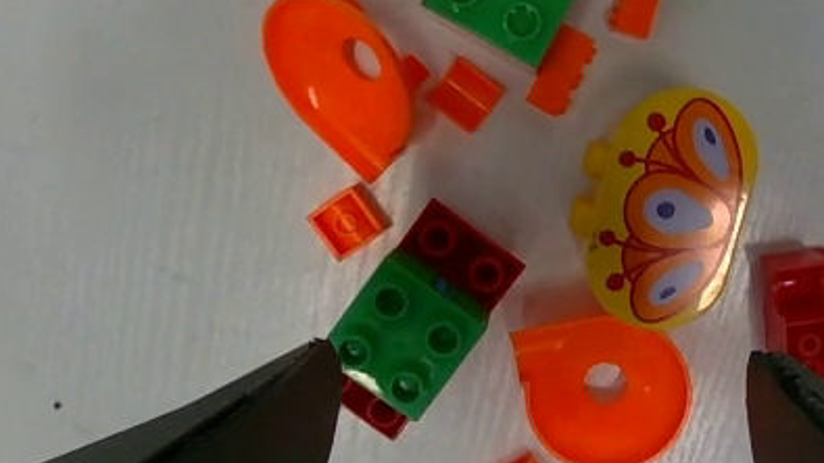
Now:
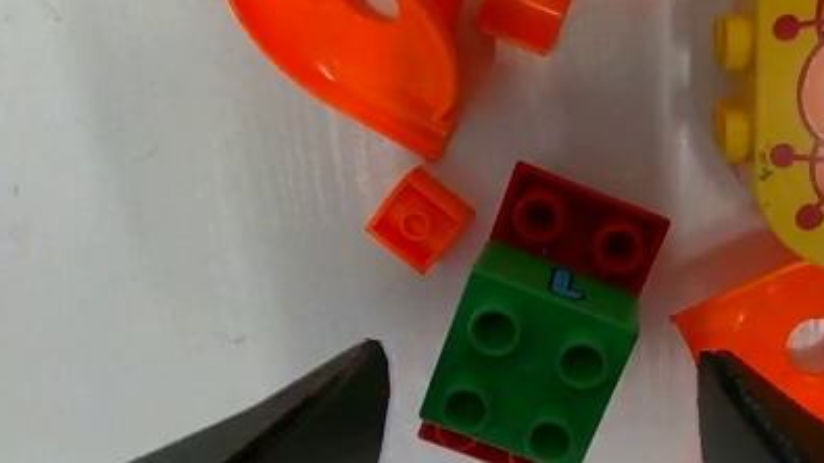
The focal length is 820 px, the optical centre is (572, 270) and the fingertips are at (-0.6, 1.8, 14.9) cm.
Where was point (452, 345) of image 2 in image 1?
[358, 305]
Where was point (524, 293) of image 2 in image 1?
[416, 283]
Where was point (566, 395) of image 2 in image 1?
[426, 359]
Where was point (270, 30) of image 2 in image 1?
[282, 62]
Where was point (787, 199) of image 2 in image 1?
[603, 266]
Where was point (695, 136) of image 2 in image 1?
[556, 212]
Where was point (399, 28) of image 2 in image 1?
[375, 86]
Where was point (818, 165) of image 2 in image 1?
[628, 250]
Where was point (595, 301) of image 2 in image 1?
[461, 304]
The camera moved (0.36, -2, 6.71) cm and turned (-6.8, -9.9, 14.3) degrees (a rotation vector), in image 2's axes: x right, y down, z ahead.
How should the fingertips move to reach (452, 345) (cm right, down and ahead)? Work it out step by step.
Same point in image 1: (358, 305)
Lens distortion: small
Without the rotation = (358, 305) rotated by (6.8, 9.9, -14.3) degrees = (506, 242)
Disparity in y = 242 - 345 = -103 px
Pixels from centre = 242 - 270 = -28 px
Depth = (focal length * move down - pixels from centre * move ahead) / disparity = (820 * (-2) - (-28) * 6.71) / (-103) = (-1640 - (-187.88)) / (-103) = -1452.12 / (-103) = 14.1 cm
Right of the camera = (x - centre x) * depth / focal length = (452 - 572) * 14.1 / 820 = -2.1 cm
Down from the camera = (y - centre y) * depth / focal length = (345 - 270) * 14.1 / 820 = 1.3 cm
Offset = (right, down, depth) - fingertips = (-2.1, 1.3, 14.1) - (-0.6, 1.8, 14.9) = (-1.5, -0.5, -0.8) cm
Between the fingers? yes
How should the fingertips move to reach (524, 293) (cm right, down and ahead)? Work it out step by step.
Same point in image 1: (416, 283)
Lens distortion: small
Without the rotation = (416, 283) rotated by (6.8, 9.9, -14.3) degrees = (554, 207)
Disparity in y = 207 - 293 = -86 px
Pixels from centre = 207 - 270 = -63 px
Depth = (focal length * move down - pixels from centre * move ahead) / disparity = (820 * (-2) - (-63) * 6.71) / (-86) = (-1640 - (-422.73)) / (-86) = -1217.27 / (-86) = 14.2 cm
Right of the camera = (x - centre x) * depth / focal length = (524 - 572) * 14.2 / 820 = -0.8 cm
Down from the camera = (y - centre y) * depth / focal length = (293 - 270) * 14.2 / 820 = 0.4 cm
Offset = (right, down, depth) - fingertips = (-0.8, 0.4, 14.2) - (-0.6, 1.8, 14.9) = (-0.2, -1.4, -0.7) cm
Between the fingers? maybe
